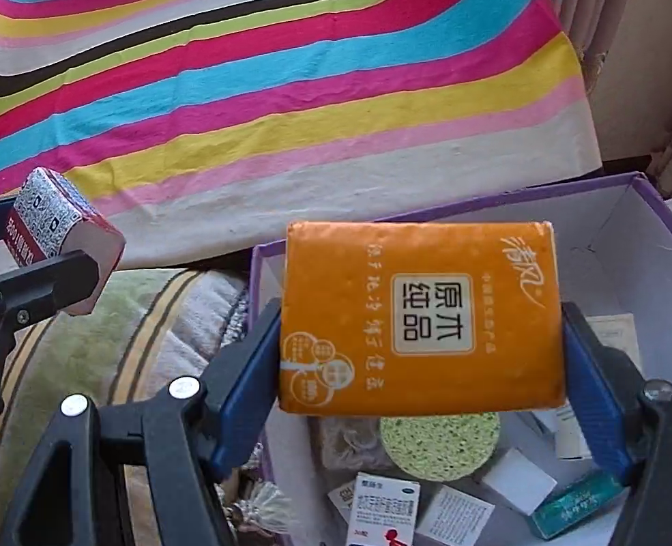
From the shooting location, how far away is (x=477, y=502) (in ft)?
0.801

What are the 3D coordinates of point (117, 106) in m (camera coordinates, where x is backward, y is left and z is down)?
(-0.382, 0.243, -0.159)

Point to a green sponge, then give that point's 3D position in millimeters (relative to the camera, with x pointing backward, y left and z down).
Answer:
(439, 442), at (-255, -62, 114)

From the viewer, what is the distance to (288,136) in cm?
32.5

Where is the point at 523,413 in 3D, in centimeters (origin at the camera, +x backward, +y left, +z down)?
(-29.5, -13.9, 11.6)

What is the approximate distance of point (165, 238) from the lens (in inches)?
11.50

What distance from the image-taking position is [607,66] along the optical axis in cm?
60.6

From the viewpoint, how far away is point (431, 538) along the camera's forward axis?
239 mm

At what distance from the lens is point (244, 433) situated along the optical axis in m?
0.087

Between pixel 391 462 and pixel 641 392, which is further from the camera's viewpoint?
pixel 391 462

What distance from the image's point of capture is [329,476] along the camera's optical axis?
0.292m

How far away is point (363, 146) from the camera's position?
1.018ft

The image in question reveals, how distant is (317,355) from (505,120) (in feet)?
0.948

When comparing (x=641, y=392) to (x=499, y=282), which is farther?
(x=499, y=282)

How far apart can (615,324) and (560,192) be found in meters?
0.104

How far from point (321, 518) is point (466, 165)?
276mm

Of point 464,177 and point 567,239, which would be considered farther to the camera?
point 567,239

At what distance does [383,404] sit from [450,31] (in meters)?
0.391
